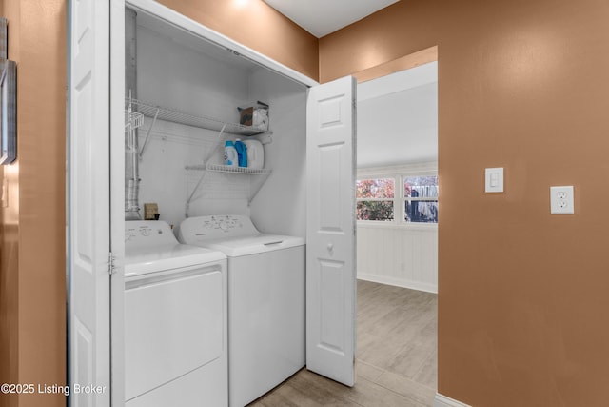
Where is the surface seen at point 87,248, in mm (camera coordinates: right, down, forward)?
(-762, 157, 1047)

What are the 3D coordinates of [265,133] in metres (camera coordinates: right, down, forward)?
(-0.34, -0.62, 2.67)

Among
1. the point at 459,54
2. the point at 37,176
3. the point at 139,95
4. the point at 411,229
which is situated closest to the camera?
the point at 37,176

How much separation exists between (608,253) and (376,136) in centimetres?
310

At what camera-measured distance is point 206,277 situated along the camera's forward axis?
167 cm

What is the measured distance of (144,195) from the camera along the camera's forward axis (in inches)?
83.8

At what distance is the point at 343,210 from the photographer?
2.12 m

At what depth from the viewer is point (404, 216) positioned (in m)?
4.73

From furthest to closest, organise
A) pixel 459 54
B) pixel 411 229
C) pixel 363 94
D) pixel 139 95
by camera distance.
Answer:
1. pixel 411 229
2. pixel 363 94
3. pixel 139 95
4. pixel 459 54

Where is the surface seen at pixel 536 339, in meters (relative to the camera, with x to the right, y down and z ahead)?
(1.16, 0.68, 1.49)

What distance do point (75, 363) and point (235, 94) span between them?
228 centimetres

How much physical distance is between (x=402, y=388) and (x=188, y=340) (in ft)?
4.88

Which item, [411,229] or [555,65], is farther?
[411,229]

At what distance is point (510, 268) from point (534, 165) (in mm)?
543

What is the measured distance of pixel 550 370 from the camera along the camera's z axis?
4.77 ft

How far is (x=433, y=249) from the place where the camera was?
4.31 m

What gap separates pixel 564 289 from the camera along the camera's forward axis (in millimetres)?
1425

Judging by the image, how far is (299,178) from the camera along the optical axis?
245 centimetres

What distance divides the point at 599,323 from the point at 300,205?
71.9 inches

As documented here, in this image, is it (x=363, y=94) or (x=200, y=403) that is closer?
(x=200, y=403)

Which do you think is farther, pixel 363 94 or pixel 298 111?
pixel 363 94

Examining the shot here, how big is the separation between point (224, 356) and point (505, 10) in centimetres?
249

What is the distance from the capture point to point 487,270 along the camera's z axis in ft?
5.40
